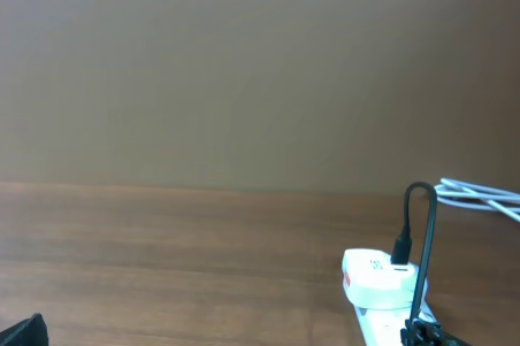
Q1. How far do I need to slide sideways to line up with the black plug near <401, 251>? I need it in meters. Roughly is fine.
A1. Right: 0.16 m

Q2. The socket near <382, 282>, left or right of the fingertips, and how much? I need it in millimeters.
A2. Right: 139 mm

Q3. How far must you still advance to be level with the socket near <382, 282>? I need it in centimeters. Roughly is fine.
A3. 21 cm

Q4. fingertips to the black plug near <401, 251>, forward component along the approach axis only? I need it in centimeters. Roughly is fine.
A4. 23 cm

